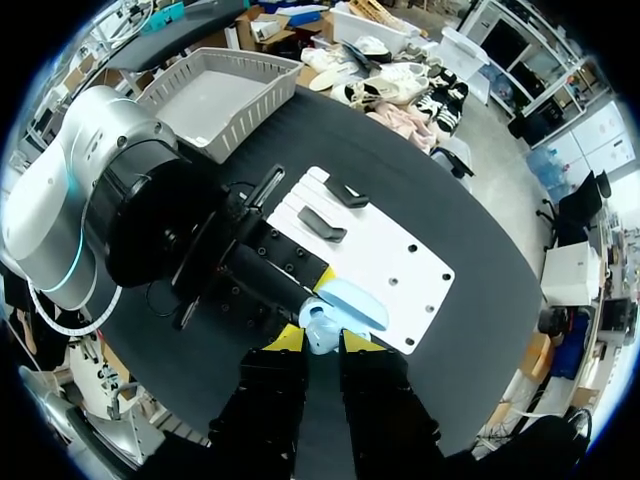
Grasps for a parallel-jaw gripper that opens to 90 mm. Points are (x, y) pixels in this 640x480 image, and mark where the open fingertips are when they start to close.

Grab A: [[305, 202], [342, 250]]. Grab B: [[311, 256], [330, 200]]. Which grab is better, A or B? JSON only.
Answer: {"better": "A", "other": "blocked"}

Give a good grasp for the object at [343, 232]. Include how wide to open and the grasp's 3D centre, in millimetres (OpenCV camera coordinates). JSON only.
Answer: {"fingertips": [[297, 208], [344, 247]], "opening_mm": 86, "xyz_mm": [-5, -33, 292]}

